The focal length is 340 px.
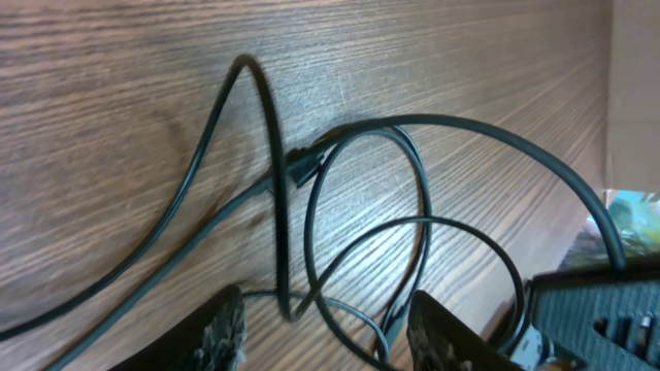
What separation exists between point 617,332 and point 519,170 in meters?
0.304

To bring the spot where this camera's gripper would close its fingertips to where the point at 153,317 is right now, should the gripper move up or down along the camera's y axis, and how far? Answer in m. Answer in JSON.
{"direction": "down", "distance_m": 0.020}

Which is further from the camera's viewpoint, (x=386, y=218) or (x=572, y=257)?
(x=572, y=257)

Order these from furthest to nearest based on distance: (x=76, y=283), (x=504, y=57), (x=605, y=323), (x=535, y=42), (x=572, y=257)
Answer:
(x=572, y=257) > (x=535, y=42) > (x=504, y=57) > (x=76, y=283) > (x=605, y=323)

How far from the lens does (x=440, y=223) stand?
269 millimetres

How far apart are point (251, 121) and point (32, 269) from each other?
0.096m

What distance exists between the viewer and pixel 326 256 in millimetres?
194

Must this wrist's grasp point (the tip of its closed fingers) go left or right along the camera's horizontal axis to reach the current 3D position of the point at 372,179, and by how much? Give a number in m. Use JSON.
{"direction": "right", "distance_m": 0.028}

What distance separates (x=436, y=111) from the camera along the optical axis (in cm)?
25.1

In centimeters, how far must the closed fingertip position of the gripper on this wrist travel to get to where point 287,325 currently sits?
9.8

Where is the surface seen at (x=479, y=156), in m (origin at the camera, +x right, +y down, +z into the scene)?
(0.134, -0.028, 0.302)

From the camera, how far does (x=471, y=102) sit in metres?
0.284

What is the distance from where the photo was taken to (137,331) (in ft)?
0.433

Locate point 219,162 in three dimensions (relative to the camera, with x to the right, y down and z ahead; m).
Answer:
(-0.049, -0.011, 0.147)

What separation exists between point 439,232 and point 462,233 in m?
0.038

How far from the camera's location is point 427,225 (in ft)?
0.844

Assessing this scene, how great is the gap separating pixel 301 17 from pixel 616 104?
692 mm

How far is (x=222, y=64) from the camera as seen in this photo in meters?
0.143

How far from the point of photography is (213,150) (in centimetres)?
14.5

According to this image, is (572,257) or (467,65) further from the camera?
(572,257)

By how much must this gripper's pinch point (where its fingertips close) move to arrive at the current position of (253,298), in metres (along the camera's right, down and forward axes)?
(-0.037, 0.022, 0.070)

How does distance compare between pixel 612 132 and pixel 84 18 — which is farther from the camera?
pixel 612 132

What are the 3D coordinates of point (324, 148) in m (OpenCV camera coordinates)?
(-0.003, -0.020, 0.182)

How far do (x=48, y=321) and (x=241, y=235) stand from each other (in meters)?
0.074

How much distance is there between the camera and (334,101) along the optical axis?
0.610 ft

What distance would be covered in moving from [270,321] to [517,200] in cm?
31.7

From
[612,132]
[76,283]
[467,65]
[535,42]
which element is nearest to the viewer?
[76,283]
